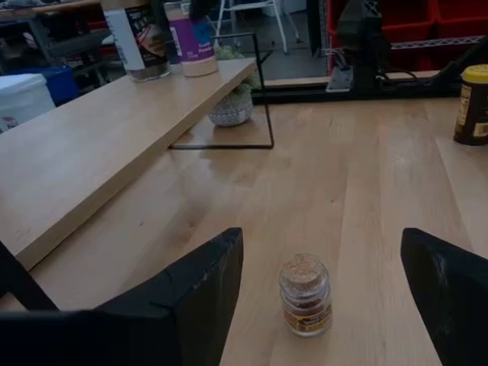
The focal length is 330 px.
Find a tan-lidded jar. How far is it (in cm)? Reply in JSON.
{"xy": [139, 40], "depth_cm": 40.7}
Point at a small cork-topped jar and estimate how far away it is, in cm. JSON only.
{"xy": [304, 281], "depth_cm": 23.9}
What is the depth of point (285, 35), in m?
4.593
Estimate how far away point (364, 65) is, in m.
0.653
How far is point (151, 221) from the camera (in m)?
0.417
